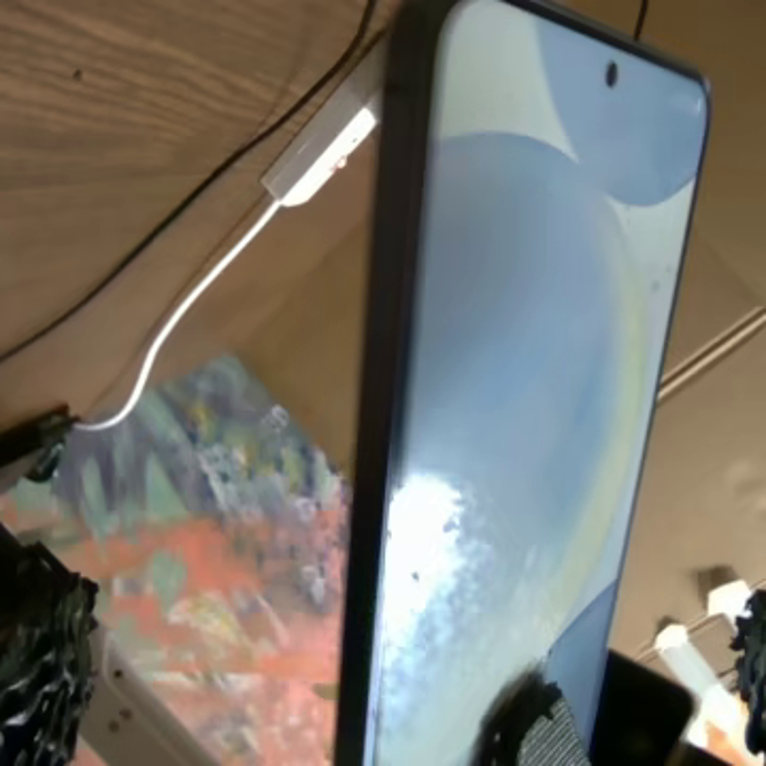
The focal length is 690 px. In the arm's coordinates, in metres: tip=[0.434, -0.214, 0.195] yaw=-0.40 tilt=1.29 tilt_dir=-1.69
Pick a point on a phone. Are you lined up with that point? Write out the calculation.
Phone: pixel (545, 120)
Spot straight below the gripper: (419, 627)
Error right in the image ~ 0.058 m
Error up in the image ~ 0.004 m
Image right, in the arm's axes = (cos(yaw), sin(yaw)) = (cos(-0.40), sin(-0.40)) = (0.921, -0.389)
Image up, in the arm's axes = (-sin(yaw), cos(yaw)) = (0.389, 0.921)
Move = error right * image right + error up * image up = 0.058 * (0.921, -0.389) + 0.004 * (0.389, 0.921) = (0.055, -0.019) m
Goal = tip + move = (0.434, -0.214) + (0.055, -0.019) = (0.489, -0.233) m
Distance to move = sqrt(0.055**2 + (-0.019)**2) = 0.058 m
Lined up (within 0.02 m)? 0.058 >= 0.02, so no
